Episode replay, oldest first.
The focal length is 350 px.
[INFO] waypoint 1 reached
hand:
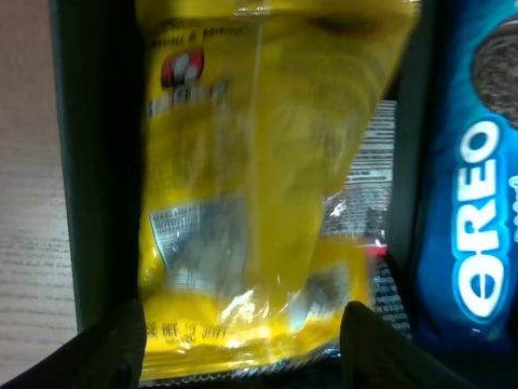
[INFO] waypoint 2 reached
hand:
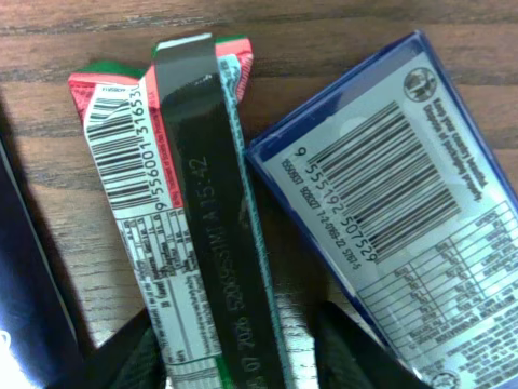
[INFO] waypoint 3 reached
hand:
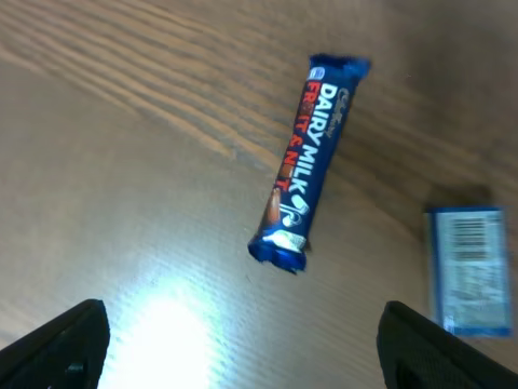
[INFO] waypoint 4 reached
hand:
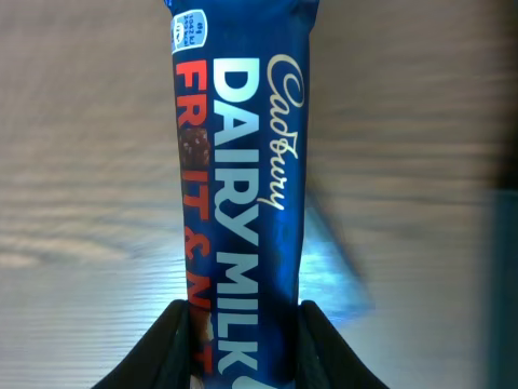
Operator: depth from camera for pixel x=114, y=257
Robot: Approx. 214 mm.
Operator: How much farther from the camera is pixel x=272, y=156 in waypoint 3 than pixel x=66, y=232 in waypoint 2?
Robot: 157 mm.
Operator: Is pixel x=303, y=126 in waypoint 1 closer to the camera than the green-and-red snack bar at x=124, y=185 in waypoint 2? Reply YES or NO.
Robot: NO.
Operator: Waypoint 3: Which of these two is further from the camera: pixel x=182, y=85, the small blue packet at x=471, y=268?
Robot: Pixel x=182, y=85.
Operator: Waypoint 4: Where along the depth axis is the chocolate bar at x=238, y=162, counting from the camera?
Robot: Approx. 76 mm.
